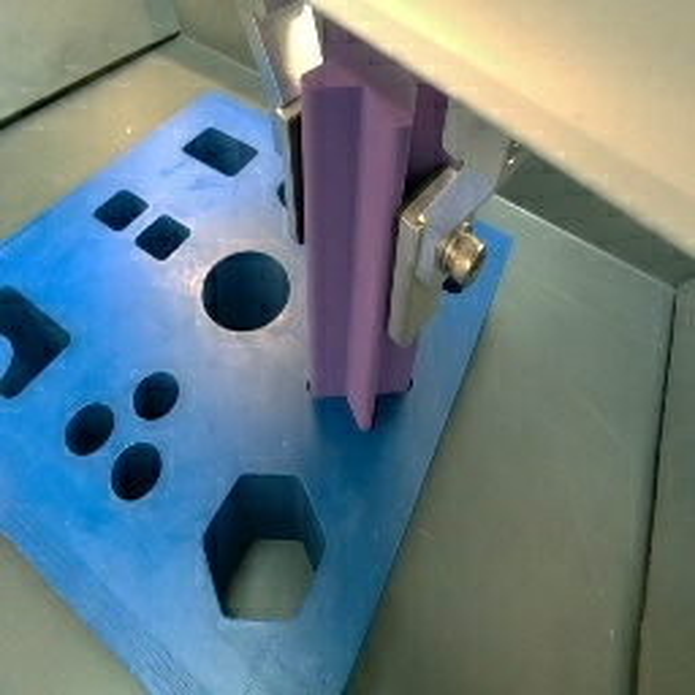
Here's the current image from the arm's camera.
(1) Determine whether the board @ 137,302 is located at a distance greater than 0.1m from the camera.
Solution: yes
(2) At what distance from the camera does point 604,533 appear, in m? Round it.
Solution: It's 0.21m away.
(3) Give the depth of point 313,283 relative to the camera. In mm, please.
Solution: 142mm, roughly.
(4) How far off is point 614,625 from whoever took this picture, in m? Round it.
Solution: The camera is 0.19m from point 614,625.
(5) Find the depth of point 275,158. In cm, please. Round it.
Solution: The camera is 27cm from point 275,158.
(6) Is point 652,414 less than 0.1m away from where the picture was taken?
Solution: no
